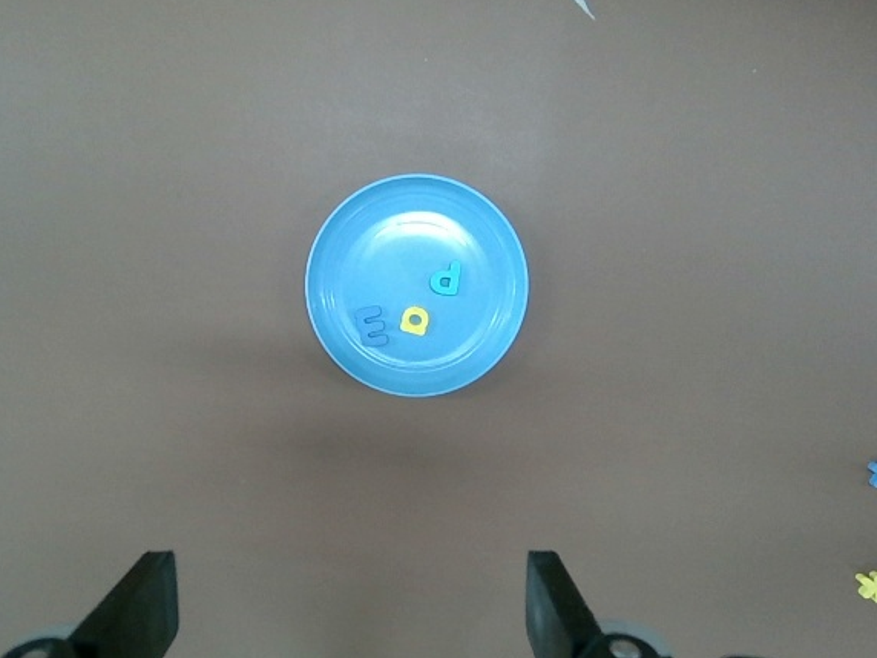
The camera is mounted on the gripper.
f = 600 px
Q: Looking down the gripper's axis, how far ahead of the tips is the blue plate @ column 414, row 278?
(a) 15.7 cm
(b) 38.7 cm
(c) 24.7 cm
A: b
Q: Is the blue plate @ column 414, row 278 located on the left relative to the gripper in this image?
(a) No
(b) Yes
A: a
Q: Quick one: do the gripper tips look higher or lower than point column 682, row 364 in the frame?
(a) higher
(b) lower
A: b
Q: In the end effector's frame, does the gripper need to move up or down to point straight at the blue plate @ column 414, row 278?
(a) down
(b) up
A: b
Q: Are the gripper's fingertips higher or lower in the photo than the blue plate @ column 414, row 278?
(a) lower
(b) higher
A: a
